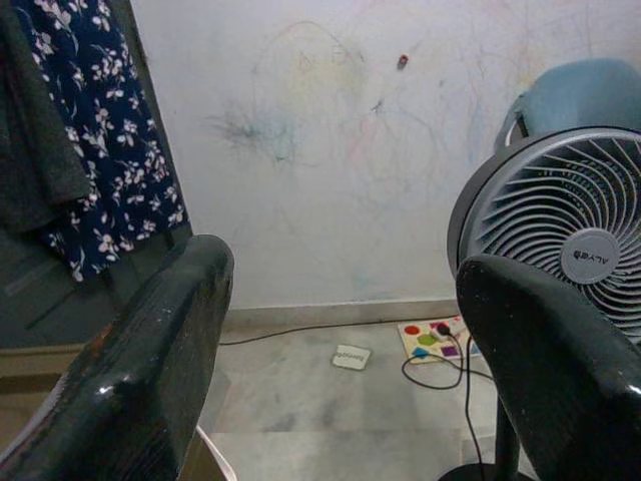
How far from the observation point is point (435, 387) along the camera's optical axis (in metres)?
1.141

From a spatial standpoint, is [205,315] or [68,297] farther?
[68,297]

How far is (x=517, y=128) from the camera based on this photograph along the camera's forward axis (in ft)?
3.630

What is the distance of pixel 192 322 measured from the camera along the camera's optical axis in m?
0.070

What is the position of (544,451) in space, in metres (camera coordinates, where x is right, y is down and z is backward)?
(0.038, 0.036, -0.070)

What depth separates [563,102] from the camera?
1.034 metres

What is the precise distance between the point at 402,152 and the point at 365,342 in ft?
2.031

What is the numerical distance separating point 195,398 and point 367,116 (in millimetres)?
1200

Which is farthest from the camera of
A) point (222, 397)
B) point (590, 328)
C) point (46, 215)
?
point (222, 397)

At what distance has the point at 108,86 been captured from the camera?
36.30 inches

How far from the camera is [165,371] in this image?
60 mm

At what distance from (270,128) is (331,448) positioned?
2.958ft

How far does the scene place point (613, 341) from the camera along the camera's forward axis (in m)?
0.062

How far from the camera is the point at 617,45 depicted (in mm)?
1073

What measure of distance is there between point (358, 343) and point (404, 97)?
2.552 ft

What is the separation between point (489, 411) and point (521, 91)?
0.871 m

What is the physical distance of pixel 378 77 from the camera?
1.155 m

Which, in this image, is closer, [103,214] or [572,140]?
[572,140]

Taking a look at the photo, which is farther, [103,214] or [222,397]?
[222,397]

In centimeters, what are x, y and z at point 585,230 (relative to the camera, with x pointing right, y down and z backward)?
(27.9, -1.2, -43.1)

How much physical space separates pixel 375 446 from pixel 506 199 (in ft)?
2.579

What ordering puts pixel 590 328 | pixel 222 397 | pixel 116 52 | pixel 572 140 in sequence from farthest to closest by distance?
pixel 222 397, pixel 116 52, pixel 572 140, pixel 590 328

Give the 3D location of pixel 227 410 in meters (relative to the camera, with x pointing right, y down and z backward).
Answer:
(-0.268, 0.476, -1.150)
